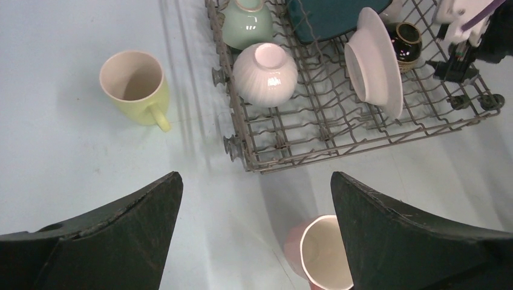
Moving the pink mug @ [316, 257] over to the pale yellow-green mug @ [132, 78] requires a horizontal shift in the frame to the left.
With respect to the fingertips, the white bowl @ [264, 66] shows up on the right side of the frame.
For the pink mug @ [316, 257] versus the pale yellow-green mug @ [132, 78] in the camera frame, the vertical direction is down.
